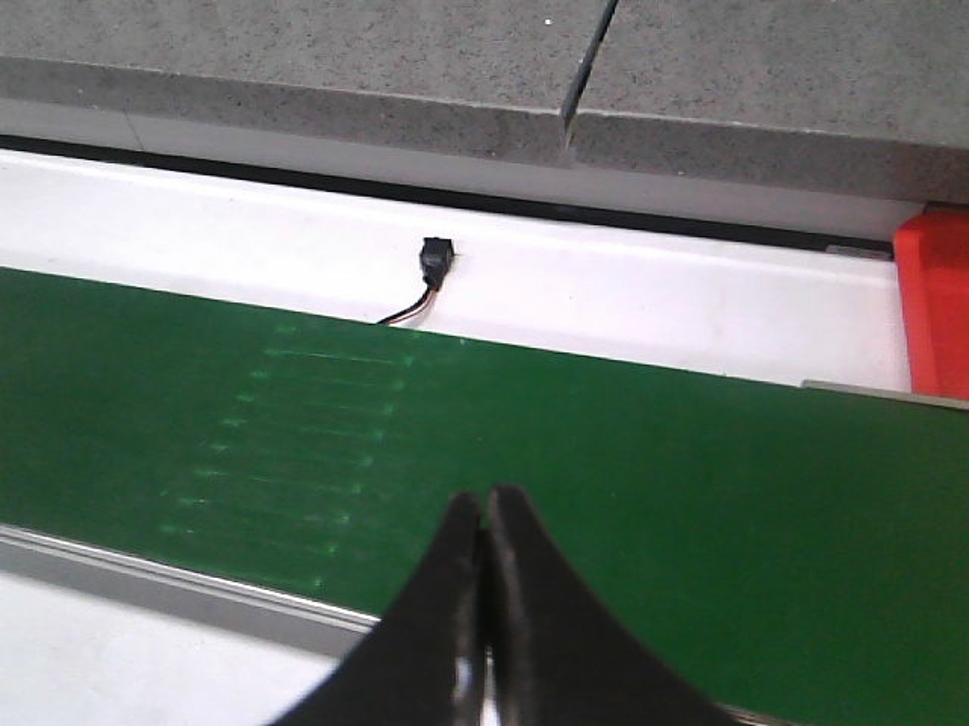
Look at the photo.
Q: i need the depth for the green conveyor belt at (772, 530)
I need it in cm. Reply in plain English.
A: The depth at the green conveyor belt at (772, 530) is 30.4 centimetres.
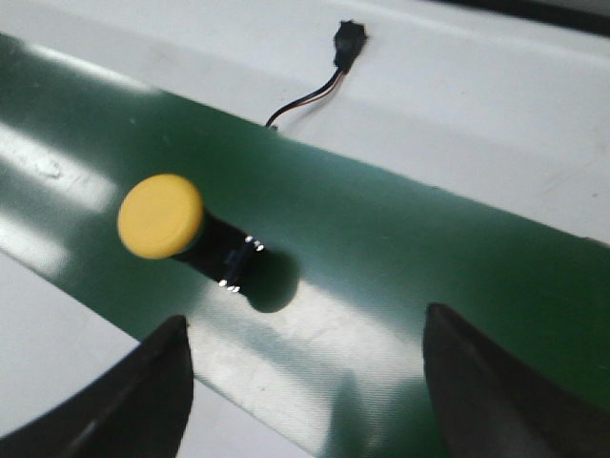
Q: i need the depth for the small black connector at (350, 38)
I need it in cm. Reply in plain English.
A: The depth at the small black connector at (350, 38) is 36.0 centimetres.
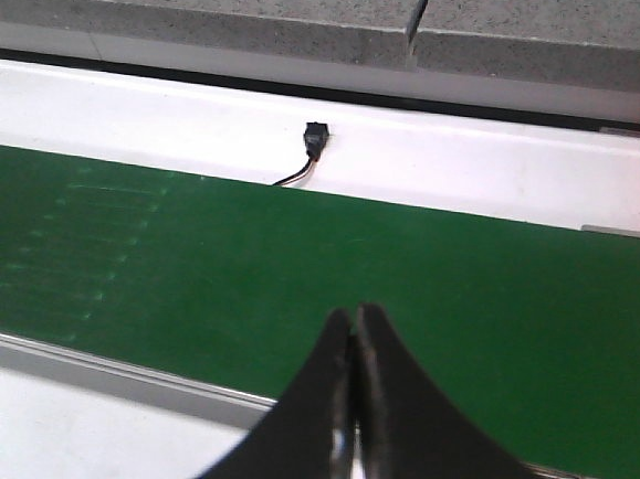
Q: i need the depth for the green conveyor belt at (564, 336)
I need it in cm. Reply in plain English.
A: The depth at the green conveyor belt at (564, 336) is 30.5 centimetres.
